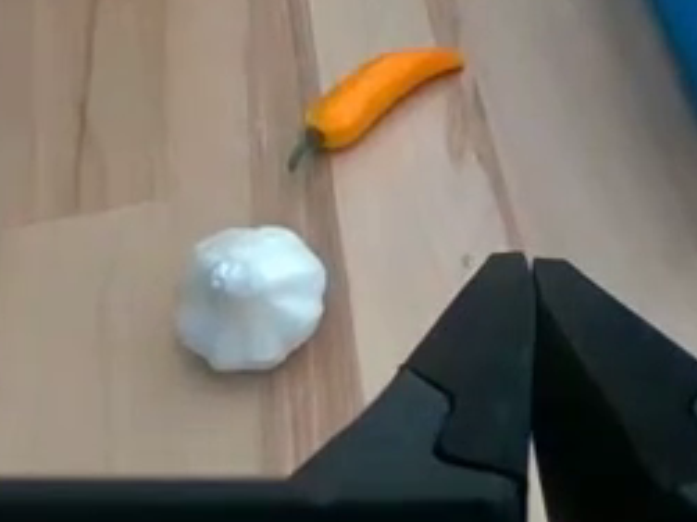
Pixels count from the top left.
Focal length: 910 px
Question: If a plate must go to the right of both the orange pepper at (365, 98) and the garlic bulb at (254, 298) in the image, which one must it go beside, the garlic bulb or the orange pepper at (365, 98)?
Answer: the orange pepper

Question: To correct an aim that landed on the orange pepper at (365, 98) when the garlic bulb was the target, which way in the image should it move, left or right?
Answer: left

